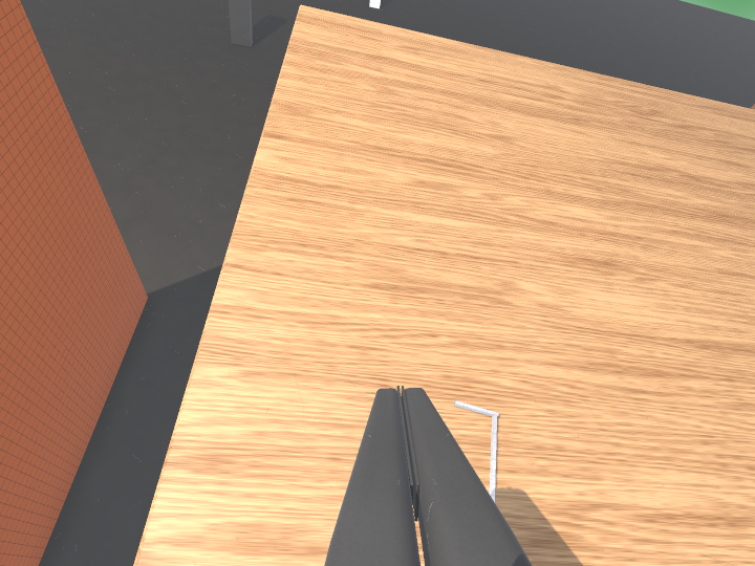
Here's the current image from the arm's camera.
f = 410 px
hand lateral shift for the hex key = right: 6.2cm
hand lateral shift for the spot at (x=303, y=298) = left: 5.1cm
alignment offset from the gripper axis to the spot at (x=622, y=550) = right: 12.4cm / down: 13.0cm
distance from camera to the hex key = 23.7cm
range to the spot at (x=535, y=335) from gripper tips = 19.6cm
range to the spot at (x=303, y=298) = 27.0cm
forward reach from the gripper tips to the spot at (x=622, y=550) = 5.4cm
